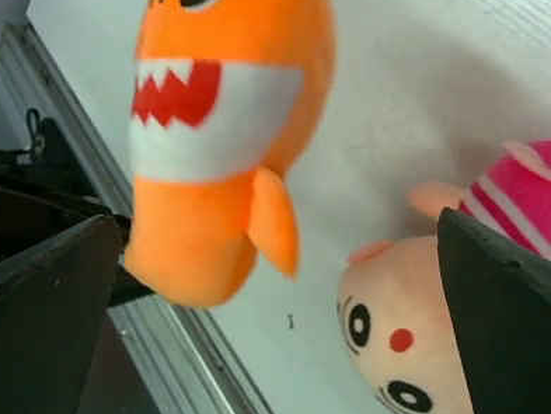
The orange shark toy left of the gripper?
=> yes
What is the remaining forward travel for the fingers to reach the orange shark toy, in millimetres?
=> roughly 80 millimetres
